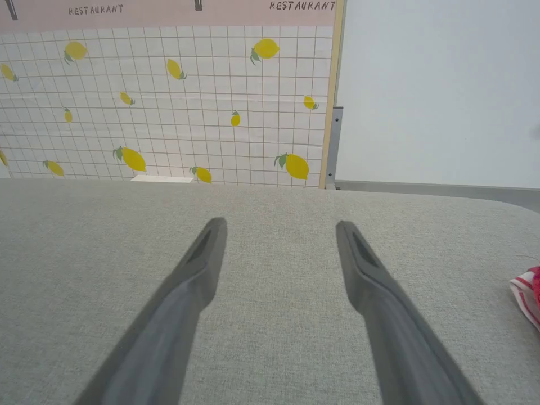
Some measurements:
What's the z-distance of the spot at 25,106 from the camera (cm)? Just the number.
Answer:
94.9
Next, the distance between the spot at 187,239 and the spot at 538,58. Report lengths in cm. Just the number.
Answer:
122.0
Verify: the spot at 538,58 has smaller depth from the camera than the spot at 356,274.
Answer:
no
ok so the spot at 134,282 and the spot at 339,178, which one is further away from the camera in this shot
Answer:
spot at 339,178
